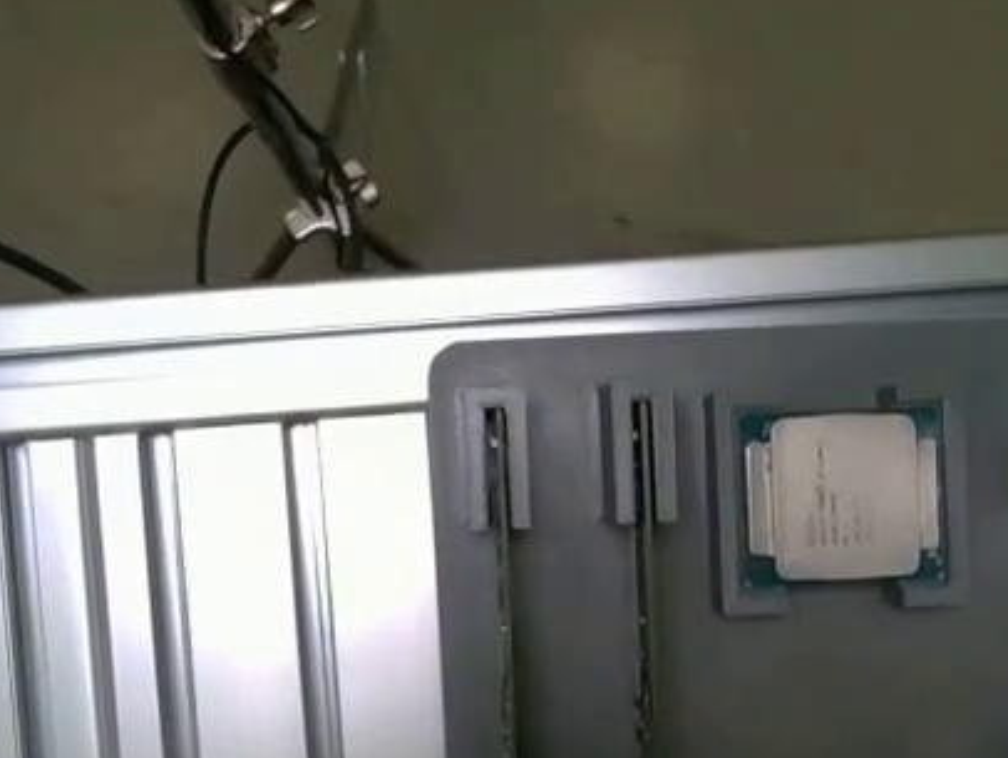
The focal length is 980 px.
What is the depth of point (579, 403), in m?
0.258
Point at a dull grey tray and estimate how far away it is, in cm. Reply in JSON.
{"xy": [847, 724], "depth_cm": 26.3}
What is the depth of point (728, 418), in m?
0.251
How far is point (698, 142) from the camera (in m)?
1.128
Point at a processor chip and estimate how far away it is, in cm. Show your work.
Location: (840, 485)
Opposite edges: (745, 500), (938, 492)
Size in the image = √((938 − 745)² + (500 − 492)²) = 193 px
Physical size ≈ 5.0 cm
Distance = focal length × physical size ÷ size in the image = 980 × 5.0 ÷ 193 = 25.4 cm
